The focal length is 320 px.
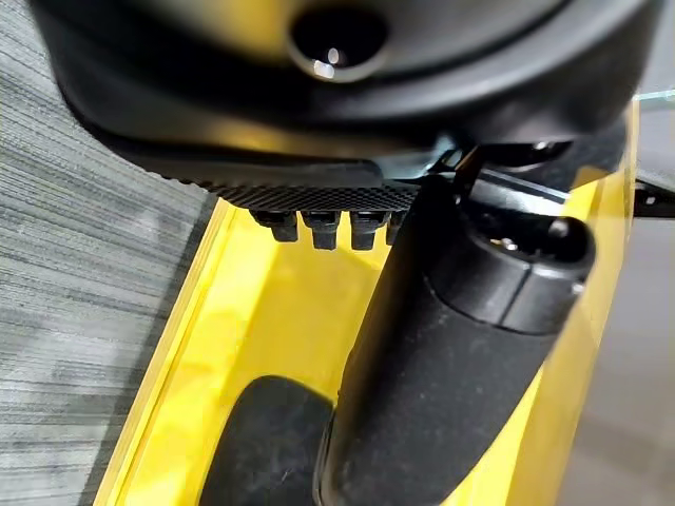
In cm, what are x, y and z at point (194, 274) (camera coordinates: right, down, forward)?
(-23.6, 1.3, 47.9)

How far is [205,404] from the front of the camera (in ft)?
1.62

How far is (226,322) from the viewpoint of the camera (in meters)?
0.50

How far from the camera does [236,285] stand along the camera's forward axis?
50.0cm

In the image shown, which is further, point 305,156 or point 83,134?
point 83,134

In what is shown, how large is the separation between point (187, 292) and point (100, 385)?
0.880ft

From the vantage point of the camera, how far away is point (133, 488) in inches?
17.36

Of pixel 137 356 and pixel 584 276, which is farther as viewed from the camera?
pixel 137 356

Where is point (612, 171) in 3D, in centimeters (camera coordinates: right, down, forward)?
(5.5, -2.0, 6.8)

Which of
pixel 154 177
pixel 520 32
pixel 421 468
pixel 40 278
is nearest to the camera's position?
pixel 520 32

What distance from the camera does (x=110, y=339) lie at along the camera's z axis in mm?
553

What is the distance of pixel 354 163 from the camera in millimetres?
64

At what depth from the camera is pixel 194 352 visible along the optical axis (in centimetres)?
47.2

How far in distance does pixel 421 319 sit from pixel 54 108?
0.62 meters

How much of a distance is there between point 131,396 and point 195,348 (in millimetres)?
250

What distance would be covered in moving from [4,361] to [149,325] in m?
0.19

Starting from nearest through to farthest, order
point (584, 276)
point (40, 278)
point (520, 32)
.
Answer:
point (520, 32) < point (584, 276) < point (40, 278)

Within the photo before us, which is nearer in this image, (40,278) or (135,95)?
(135,95)

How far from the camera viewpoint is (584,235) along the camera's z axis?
0.07 meters

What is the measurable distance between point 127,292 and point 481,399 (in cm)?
63.7

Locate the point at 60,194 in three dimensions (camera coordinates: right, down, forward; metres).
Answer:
(-0.431, -0.106, 0.471)

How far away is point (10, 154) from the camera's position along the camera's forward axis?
0.42 meters

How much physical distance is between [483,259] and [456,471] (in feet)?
0.23
